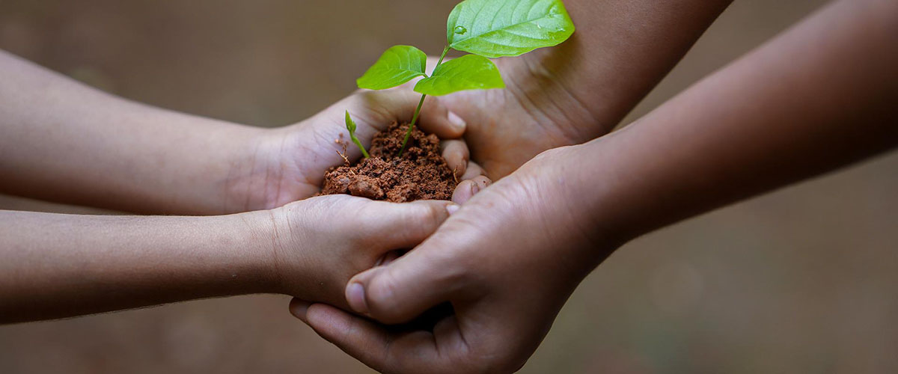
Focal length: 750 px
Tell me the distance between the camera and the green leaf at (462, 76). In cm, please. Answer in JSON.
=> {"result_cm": 33.1}
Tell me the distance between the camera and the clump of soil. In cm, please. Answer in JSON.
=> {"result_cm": 36.9}
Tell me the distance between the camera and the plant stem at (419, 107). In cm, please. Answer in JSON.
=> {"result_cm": 37.0}
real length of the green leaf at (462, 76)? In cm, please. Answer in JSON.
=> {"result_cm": 3.8}
